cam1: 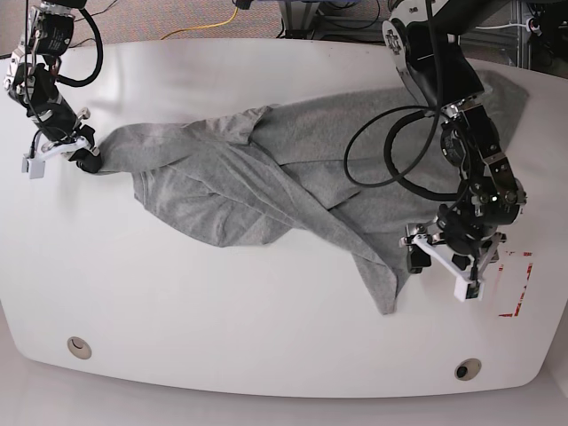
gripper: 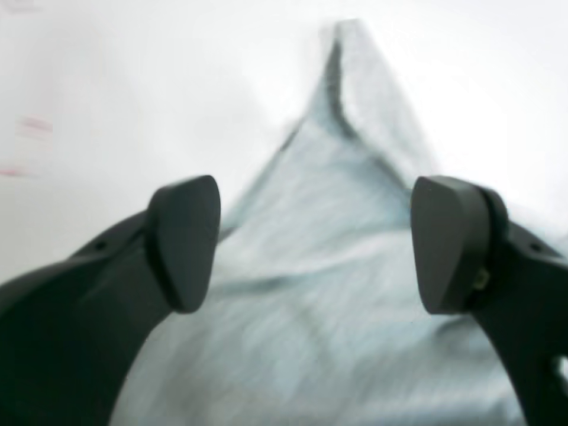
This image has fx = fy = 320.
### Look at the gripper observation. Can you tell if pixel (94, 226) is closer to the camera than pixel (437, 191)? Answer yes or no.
no

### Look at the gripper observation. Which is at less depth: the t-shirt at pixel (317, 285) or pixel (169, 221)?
pixel (169, 221)

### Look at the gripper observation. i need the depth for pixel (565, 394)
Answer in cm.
roughly 5.4 centimetres

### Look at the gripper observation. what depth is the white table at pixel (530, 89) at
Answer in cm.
roughly 25.3 centimetres

